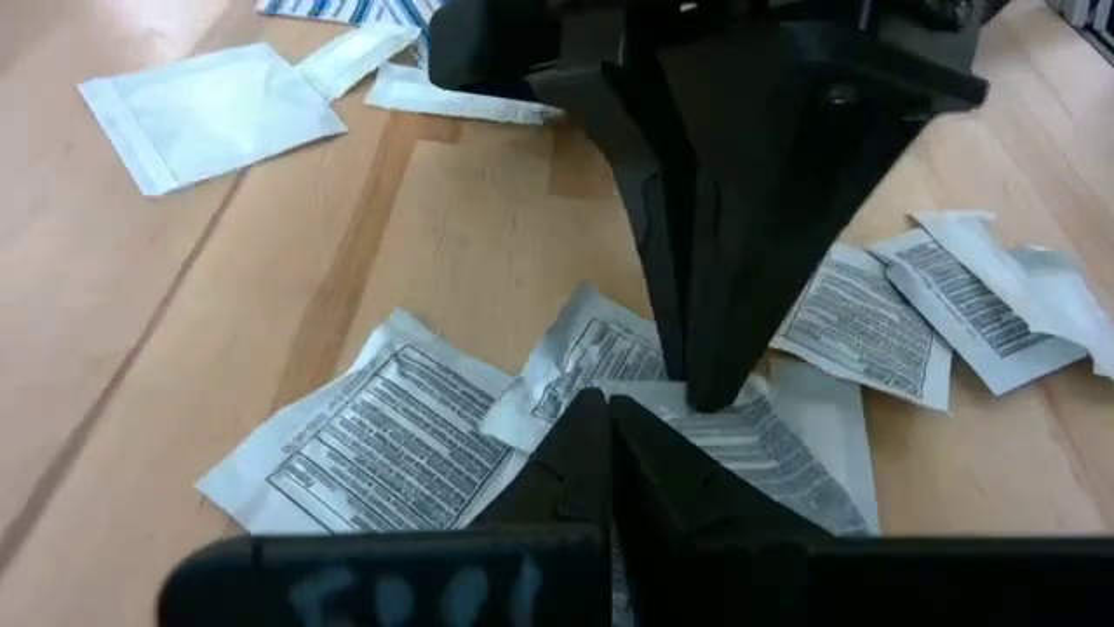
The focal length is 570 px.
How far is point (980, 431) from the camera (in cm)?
13.6
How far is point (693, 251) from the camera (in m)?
0.114
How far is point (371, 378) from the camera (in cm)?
12.5
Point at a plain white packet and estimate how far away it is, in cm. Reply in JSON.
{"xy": [206, 114], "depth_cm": 17.5}
